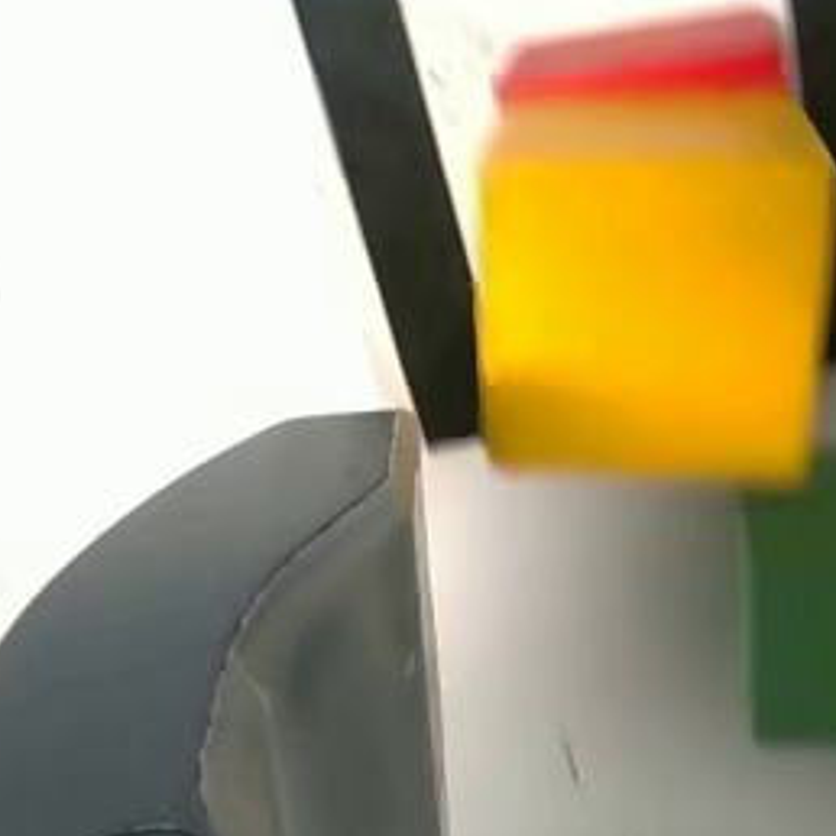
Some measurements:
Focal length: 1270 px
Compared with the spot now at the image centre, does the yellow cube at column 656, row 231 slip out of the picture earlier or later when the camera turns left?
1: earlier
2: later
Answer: 1
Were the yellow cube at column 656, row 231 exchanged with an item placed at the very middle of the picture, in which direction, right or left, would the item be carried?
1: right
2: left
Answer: 1
